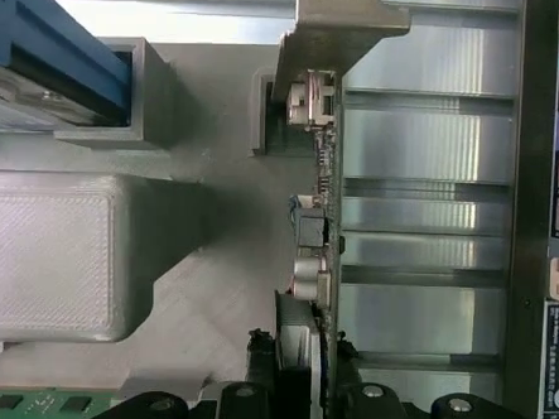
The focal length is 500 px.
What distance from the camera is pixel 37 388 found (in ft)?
0.731

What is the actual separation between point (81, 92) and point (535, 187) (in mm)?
181

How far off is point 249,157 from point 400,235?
0.078m

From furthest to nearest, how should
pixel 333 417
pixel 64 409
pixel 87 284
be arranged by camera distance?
pixel 64 409 → pixel 333 417 → pixel 87 284

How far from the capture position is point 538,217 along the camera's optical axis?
0.211 meters

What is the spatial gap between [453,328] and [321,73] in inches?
6.00

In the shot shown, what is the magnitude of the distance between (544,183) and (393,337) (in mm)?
95

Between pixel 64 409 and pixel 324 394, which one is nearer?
pixel 324 394

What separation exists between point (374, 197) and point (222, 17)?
10.7 cm

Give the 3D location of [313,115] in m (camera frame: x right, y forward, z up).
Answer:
(0.009, 0.129, 0.024)

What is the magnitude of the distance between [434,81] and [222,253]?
0.405ft

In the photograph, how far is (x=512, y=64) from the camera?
0.731 feet

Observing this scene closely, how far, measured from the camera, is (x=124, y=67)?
177 mm

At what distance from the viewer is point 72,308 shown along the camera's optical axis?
0.266ft

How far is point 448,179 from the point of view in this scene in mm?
227

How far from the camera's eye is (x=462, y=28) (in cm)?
22.4

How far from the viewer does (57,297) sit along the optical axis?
8.1 cm

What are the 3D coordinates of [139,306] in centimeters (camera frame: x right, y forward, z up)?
(-2.5, 8.8, -1.7)

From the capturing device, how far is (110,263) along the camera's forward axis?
81mm

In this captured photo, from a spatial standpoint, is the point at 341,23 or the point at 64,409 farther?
the point at 64,409

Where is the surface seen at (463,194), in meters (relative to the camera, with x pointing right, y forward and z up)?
(0.084, 0.227, 0.007)

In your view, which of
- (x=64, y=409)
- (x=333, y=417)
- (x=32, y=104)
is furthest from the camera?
(x=64, y=409)

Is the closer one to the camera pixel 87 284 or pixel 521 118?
pixel 87 284
